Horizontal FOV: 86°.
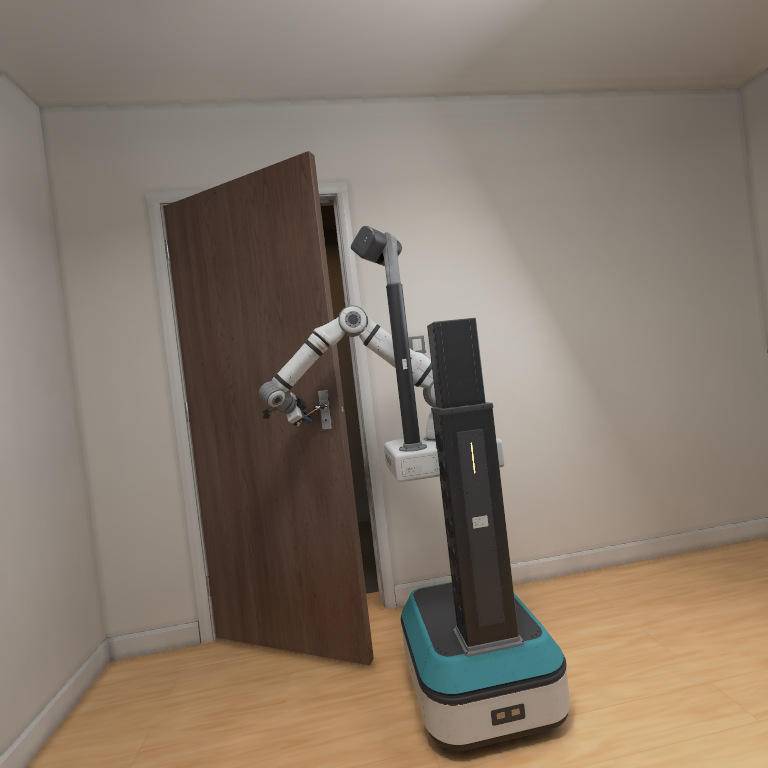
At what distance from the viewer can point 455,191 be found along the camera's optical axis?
202.8cm

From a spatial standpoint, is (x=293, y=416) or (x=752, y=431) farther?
(x=752, y=431)

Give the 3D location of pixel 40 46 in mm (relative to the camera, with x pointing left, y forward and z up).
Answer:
(1256, 1497, 1234)

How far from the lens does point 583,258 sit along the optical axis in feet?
6.939

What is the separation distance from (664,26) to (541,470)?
203.0 centimetres

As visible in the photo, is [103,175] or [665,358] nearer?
[103,175]

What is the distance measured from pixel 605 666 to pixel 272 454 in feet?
4.758

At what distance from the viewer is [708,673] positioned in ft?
4.463

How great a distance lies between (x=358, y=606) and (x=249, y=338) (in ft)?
3.783

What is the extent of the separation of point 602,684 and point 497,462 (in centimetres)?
87.9

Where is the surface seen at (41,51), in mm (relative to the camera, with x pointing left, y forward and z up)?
(1270, 1518, 1233)

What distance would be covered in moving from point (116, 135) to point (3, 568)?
178.0 centimetres

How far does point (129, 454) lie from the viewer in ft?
6.008

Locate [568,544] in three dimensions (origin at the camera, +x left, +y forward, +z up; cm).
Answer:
(-94.6, 209.9, -82.3)

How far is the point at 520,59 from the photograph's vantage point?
1837 millimetres

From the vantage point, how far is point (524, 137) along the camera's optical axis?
207.6 cm

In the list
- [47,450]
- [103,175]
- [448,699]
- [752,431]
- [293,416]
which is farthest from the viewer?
[752,431]

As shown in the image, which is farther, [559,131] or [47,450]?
[559,131]

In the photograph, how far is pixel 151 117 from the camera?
1848mm

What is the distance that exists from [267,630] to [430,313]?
1602mm

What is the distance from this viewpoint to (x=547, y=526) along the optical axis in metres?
2.085

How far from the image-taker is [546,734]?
120.7 centimetres

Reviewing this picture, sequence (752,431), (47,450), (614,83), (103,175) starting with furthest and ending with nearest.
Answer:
(752,431) → (614,83) → (103,175) → (47,450)
